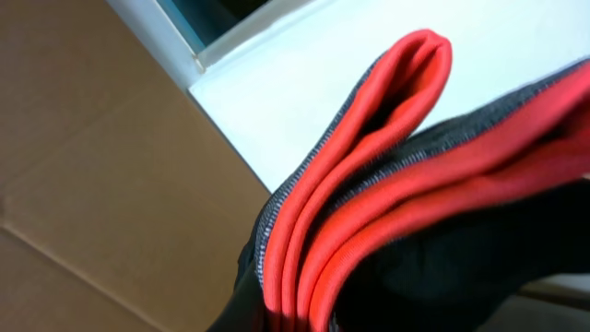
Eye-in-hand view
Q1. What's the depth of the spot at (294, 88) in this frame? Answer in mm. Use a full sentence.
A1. The spot at (294, 88) is at a depth of 297 millimeters.

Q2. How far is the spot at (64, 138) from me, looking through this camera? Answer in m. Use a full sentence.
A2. Seen from the camera, the spot at (64, 138) lies at a depth of 0.264 meters.

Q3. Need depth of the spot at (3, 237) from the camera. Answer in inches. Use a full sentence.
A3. In camera coordinates, the spot at (3, 237) has a depth of 9.1 inches.

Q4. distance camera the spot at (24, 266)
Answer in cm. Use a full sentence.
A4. The spot at (24, 266) has a depth from the camera of 23.7 centimeters.

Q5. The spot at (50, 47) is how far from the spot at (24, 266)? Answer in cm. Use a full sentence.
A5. The spot at (24, 266) and the spot at (50, 47) are 18.8 centimeters apart.

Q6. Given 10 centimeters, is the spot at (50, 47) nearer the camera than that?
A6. No.

